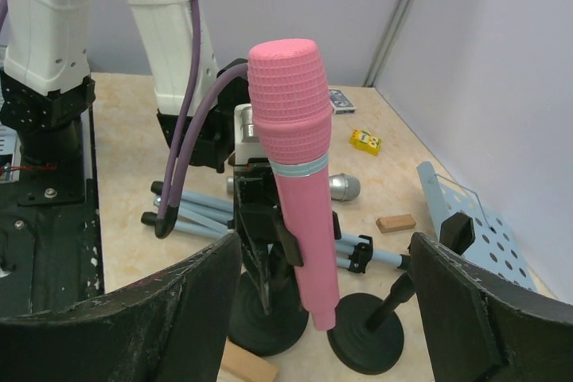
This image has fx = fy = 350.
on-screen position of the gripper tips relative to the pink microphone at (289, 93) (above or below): below
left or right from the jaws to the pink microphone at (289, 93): left
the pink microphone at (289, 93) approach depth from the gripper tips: 2.9 inches
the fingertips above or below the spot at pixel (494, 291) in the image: above
